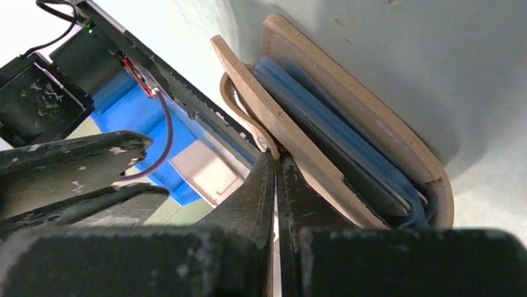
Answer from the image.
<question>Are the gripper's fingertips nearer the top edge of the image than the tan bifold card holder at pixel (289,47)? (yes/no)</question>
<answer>no</answer>
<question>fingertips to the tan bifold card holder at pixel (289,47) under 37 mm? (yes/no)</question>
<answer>no</answer>
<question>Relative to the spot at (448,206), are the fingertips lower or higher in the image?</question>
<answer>higher</answer>
